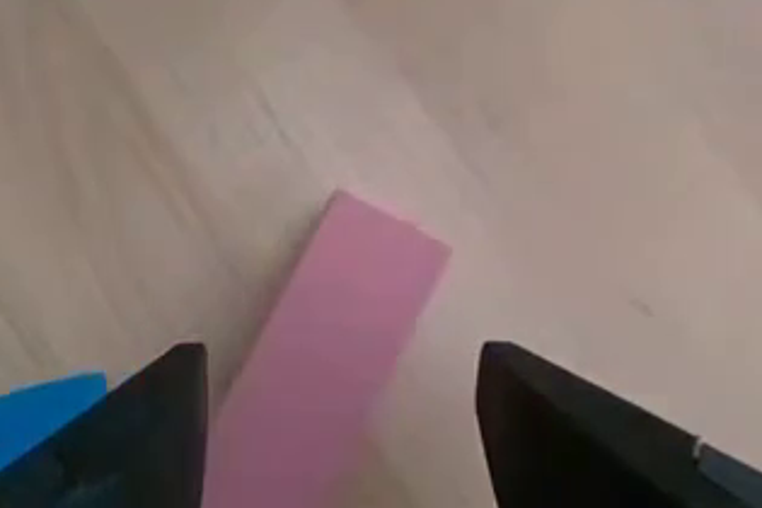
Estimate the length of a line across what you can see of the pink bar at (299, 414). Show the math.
Real span ≈ 2.6 cm
Endpoints: (232, 382), (358, 443)
Span in pixels = √((358 − 232)² + (443 − 382)²) = 140 px
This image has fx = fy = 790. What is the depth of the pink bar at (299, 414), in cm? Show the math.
Distance from the camera = focal length × real span ÷ span in pixels = 790 × 2.6 ÷ 140 = 14.7 cm
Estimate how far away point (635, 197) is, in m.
0.161
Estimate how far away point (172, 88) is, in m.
0.162
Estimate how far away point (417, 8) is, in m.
0.165
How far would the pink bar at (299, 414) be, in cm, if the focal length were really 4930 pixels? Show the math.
Distance from the camera = focal length × real span ÷ span in pixels = 4930 × 2.6 ÷ 140 = 91.6 cm
